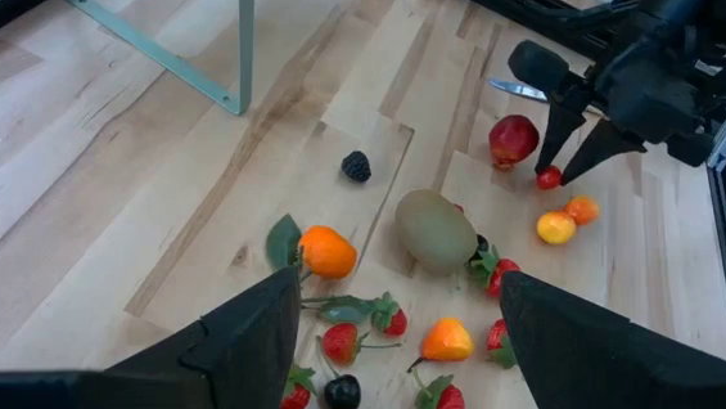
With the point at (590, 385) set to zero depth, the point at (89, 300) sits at 19.5 cm.
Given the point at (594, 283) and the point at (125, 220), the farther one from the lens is the point at (594, 283).
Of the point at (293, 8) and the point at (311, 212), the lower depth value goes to the point at (311, 212).
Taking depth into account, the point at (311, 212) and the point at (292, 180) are 3.4 cm apart.
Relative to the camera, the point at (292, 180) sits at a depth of 35.1 cm.
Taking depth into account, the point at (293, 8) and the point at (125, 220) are 30.3 cm apart.
